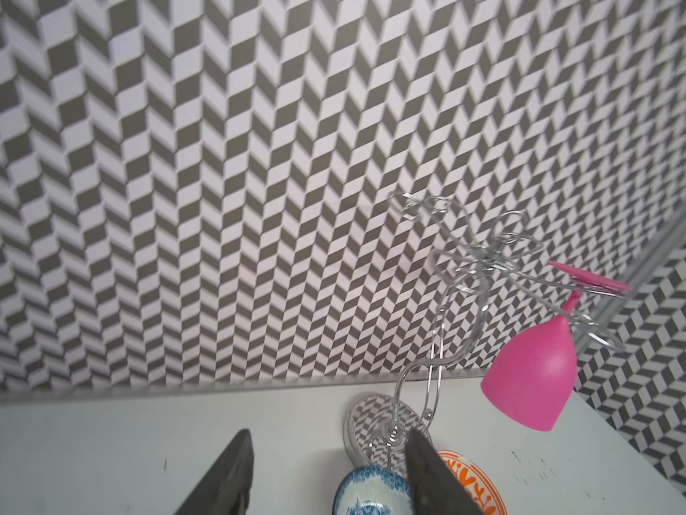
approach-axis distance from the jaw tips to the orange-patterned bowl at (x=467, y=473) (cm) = 18.0
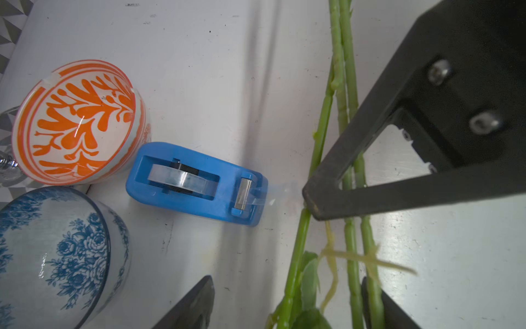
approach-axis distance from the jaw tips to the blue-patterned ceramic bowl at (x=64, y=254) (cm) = 6.4
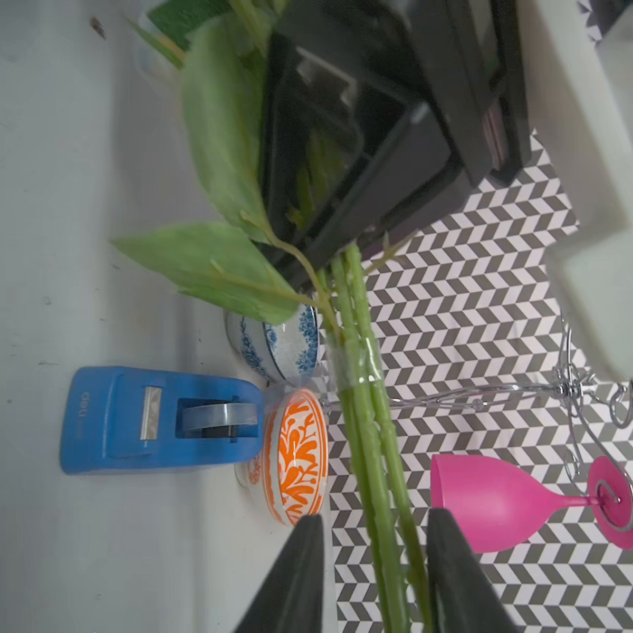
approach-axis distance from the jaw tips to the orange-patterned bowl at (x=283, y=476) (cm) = 17.3
